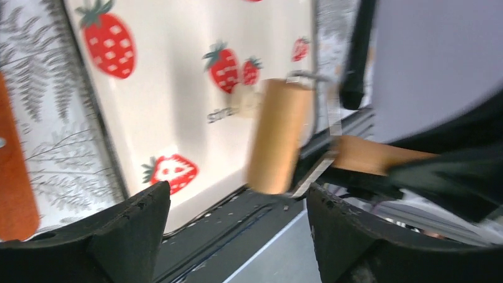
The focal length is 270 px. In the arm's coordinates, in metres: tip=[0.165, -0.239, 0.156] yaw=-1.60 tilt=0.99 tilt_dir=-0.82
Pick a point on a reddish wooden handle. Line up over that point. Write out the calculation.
Reddish wooden handle: pixel (0, 162)
Spot straight below the gripper: (121, 147)
Gap right in the picture ≈ -0.085 m
Gap up in the picture ≈ 0.007 m (measured parallel to the ground, though from here the point appears below the landing spot)
Picture right, in the arm's axes = (cos(yaw), sin(yaw)) = (cos(-1.60), sin(-1.60)) = (-0.029, -1.000)
Picture up, in the arm's axes = (-sin(yaw), cos(yaw)) = (1.000, -0.029)
Move = gap right × picture right + gap up × picture up = -0.085 × (-0.029, -1.000) + 0.007 × (1.000, -0.029) = (0.009, 0.085) m
New position = tip + move = (0.165, -0.239) + (0.009, 0.085) = (0.174, -0.154) m
Length of the move = √(0.009² + 0.085²) = 0.085 m
Lined up already (within 0.02 m)? 0.085 ≥ 0.02, so no
